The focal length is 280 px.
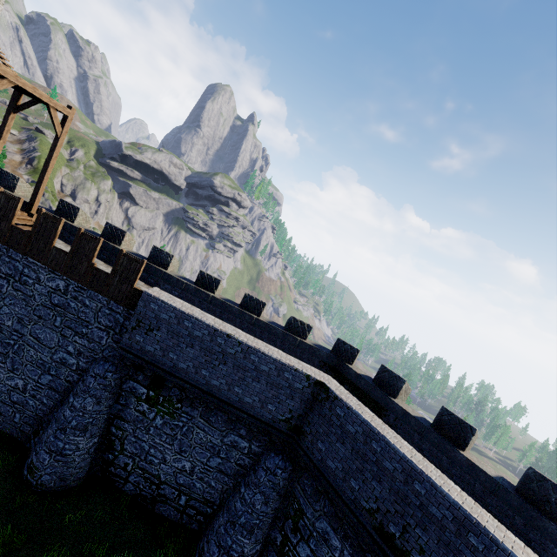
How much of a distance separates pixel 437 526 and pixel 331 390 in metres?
4.57

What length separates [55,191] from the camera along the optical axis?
203 ft

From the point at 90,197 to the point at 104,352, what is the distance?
7726cm

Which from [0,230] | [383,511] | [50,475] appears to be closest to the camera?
[383,511]

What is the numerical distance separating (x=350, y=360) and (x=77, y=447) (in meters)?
12.8

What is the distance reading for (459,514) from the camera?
726 cm

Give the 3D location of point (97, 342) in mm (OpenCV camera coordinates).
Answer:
(-7926, 2794, 12164)

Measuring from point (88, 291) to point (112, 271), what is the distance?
1487 mm

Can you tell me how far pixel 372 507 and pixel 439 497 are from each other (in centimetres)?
215

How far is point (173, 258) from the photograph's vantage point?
15.6m

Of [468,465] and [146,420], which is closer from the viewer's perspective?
[468,465]

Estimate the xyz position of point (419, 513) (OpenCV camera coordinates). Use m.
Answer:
(3.98, 6.60, 7.84)

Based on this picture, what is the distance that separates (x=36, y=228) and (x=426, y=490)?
56.4 ft

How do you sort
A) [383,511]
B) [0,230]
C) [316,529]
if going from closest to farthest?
1. [383,511]
2. [316,529]
3. [0,230]

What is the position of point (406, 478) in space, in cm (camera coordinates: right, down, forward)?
(381, 593, 827)

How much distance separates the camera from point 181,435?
12.2m

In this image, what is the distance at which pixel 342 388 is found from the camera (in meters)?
11.2

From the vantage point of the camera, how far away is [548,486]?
9156mm

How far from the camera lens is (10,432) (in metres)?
12.8

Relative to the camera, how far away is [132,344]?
11.5m

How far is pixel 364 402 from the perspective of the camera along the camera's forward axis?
539 inches

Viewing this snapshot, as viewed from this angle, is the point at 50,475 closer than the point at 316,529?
No

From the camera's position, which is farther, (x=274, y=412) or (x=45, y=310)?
(x=45, y=310)
